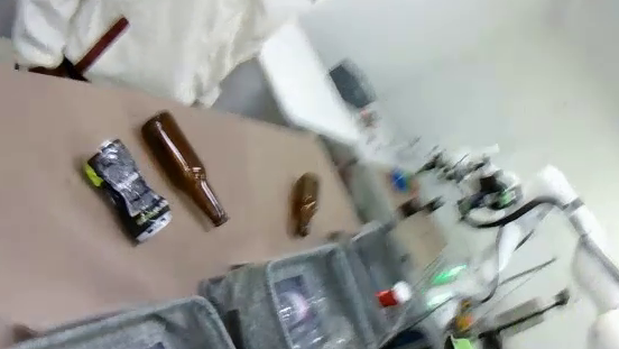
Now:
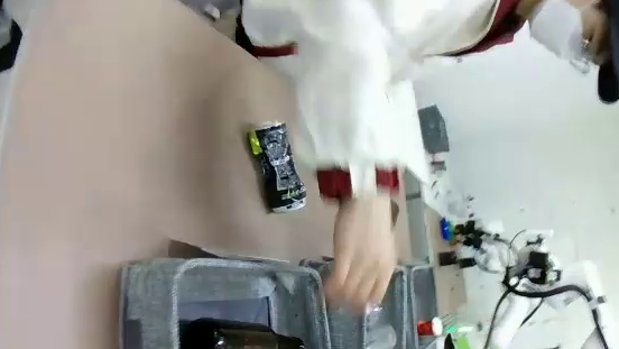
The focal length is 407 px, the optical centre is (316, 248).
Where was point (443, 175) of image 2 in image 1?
[380, 125]
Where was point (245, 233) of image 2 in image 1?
[109, 280]
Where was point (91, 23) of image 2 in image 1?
out of view
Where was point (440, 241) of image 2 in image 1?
[396, 194]
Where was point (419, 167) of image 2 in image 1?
[343, 128]
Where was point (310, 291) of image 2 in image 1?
[203, 320]
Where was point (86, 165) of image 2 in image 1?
out of view
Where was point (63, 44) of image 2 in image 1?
out of view
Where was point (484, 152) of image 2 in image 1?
[416, 90]
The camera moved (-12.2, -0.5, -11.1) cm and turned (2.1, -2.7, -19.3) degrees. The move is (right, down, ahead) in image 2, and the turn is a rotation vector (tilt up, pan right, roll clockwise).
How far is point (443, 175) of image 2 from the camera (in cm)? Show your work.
Same point in image 1: (380, 125)
Lens distortion: small
With the camera's turn undone = (380, 125) rotated by (-2.1, 2.7, 19.3) degrees = (434, 171)
Disparity in x = 434 − 443 = -9 px, too small to triangulate
Depth ≈ 305.8 cm
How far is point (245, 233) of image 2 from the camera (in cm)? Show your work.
Same point in image 1: (109, 280)
Lens distortion: too large to triangulate
Depth ≈ 54.6 cm
